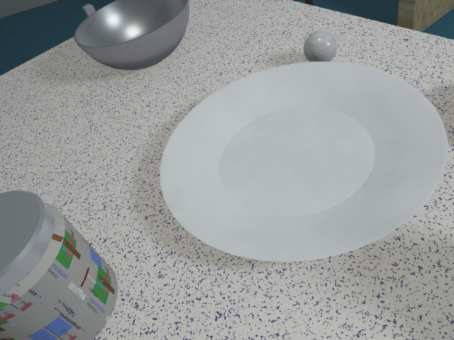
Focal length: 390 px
ok so the ball @ [320, 46] and the plate @ [303, 161], which one is further away from the camera in this shot
The ball.
What's the distance from my viewpoint to the bowl @ [132, 25] (m)?
0.635 m.
Distance of the surface at [203, 88] from camera < 0.21 m? Answer yes or no.
No.
Depth-wise, the surface at [206, 139] or the surface at [79, 1]: which comes first?
The surface at [206, 139].
